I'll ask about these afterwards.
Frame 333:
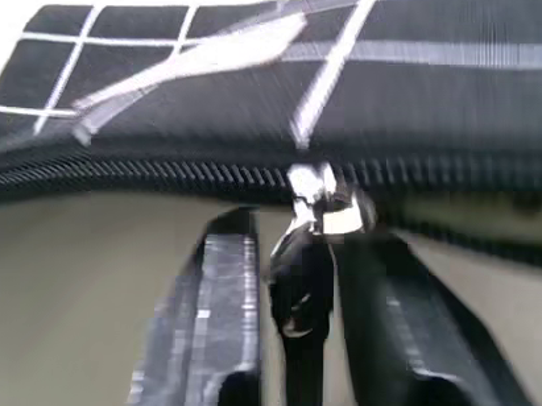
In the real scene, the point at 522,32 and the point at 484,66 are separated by 13 mm, point to point.
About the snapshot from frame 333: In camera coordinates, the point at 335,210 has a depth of 80 mm.
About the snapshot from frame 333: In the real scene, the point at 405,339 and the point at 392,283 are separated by 11 mm, point to point.
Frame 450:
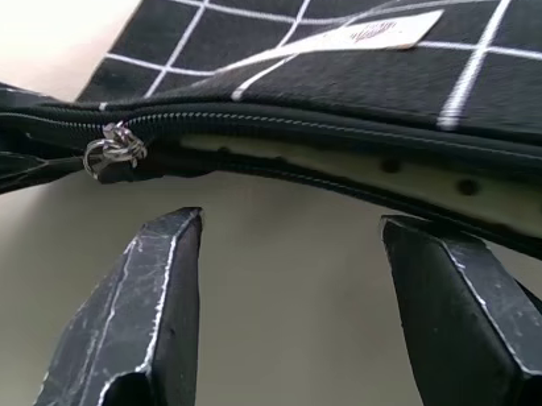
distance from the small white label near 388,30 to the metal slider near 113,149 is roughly 61 mm
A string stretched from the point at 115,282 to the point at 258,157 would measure 39 mm.
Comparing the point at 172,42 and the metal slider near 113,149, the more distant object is the point at 172,42.
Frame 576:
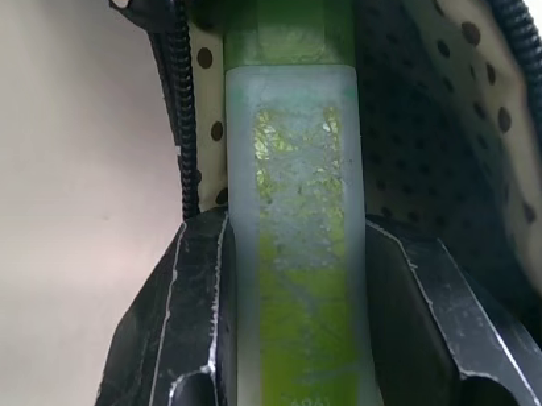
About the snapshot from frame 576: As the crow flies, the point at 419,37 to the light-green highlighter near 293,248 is 42 mm.
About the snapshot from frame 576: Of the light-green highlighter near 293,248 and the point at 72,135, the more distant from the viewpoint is the point at 72,135.
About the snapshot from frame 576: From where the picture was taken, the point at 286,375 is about 87 mm away.
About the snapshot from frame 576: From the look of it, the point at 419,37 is 87 mm from the camera.
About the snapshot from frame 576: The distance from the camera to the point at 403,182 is 101 mm.
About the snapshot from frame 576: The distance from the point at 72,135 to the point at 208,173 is 57 mm.
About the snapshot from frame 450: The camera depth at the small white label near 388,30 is 104 mm.
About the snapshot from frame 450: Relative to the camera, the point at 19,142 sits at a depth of 149 mm.
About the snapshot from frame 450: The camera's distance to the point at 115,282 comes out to 69 mm.
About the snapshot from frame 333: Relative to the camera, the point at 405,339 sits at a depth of 65 mm.
